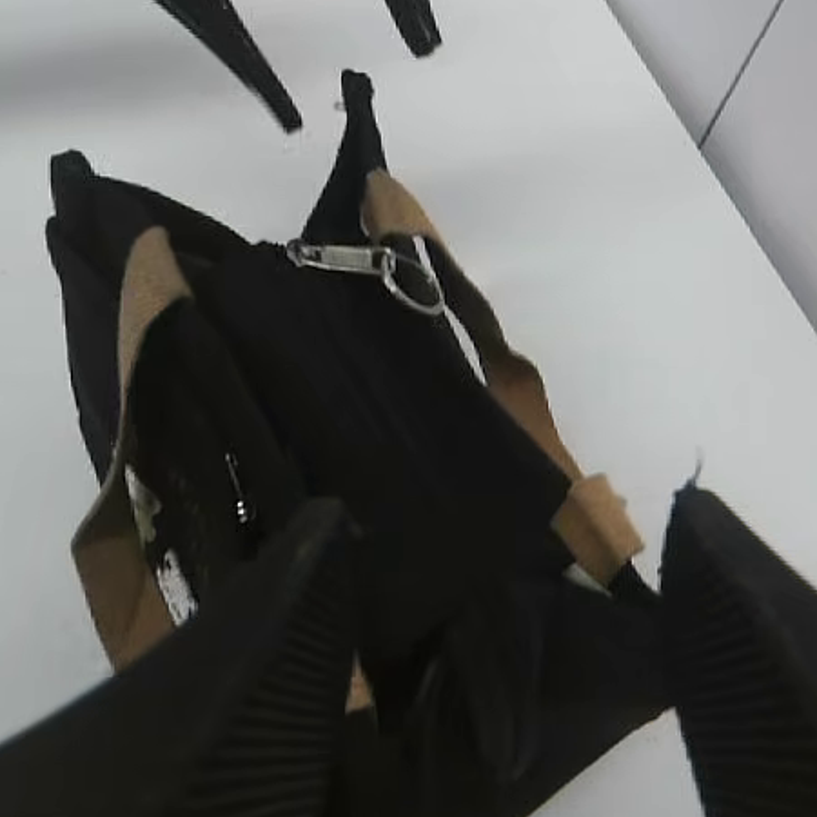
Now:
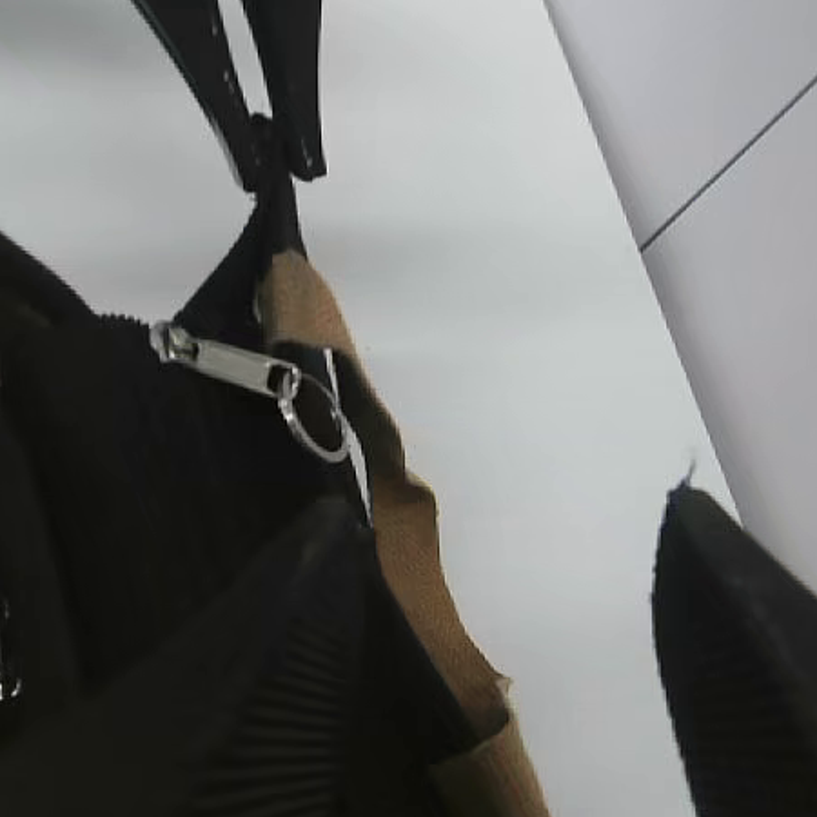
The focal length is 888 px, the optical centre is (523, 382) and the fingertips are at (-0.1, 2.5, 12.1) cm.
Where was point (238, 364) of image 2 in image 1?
[350, 256]
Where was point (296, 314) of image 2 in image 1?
[391, 214]
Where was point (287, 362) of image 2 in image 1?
[383, 247]
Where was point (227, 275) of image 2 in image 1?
[333, 196]
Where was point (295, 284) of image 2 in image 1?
[385, 191]
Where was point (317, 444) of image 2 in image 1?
[417, 302]
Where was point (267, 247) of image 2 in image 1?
[361, 171]
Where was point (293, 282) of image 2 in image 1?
[383, 190]
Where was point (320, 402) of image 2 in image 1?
[413, 272]
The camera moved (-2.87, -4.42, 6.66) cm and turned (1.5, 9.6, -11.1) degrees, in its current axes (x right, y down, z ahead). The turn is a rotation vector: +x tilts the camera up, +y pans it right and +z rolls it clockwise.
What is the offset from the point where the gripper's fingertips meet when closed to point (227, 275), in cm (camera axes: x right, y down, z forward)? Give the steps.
Same point in image 1: (333, 196)
Lens distortion: small
With the camera's turn undone = (333, 196) rotated by (-1.5, -9.6, 11.1) degrees = (212, 163)
Shift in y = 163 - 275 = -112 px
Pixels from centre = 163 - 382 = -219 px
Depth = (focal length · move down - pixels from centre · move ahead) / shift = (888 · (-4.42) - (-219) · 6.66) / (-112) = (-3924.96 - (-1458.54)) / (-112) = -2466.42 / (-112) = 22.0 cm
Right of the camera = (x - centre x) · depth / focal length = (227 - 523) · 22.0 / 888 = -7.3 cm
Down from the camera = (y - centre y) · depth / focal length = (275 - 382) · 22.0 / 888 = -2.7 cm
From the fingertips = (right, down, depth) - fingertips = (-7.3, -2.7, 22.0) - (-0.1, 2.5, 12.1) = (-7.2, -5.2, 9.9) cm
Would closing now pinch that exact spot? no
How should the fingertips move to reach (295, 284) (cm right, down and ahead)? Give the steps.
Same point in image 1: (385, 191)
Lens distortion: small
With the camera's turn undone = (385, 191) rotated by (-1.5, -9.6, 11.1) degrees = (269, 170)
Shift in y = 170 - 284 = -114 px
Pixels from centre = 170 - 382 = -212 px
Depth = (focal length · move down - pixels from centre · move ahead) / shift = (888 · (-4.42) - (-212) · 6.66) / (-114) = (-3924.96 - (-1411.92)) / (-114) = -2513.04 / (-114) = 22.0 cm
Right of the camera = (x - centre x) · depth / focal length = (295 - 523) · 22.0 / 888 = -5.6 cm
Down from the camera = (y - centre y) · depth / focal length = (284 - 382) · 22.0 / 888 = -2.4 cm
From the fingertips = (right, down, depth) - fingertips = (-5.6, -2.4, 22.0) - (-0.1, 2.5, 12.1) = (-5.5, -4.9, 9.9) cm
Would closing now pinch that exact spot? no
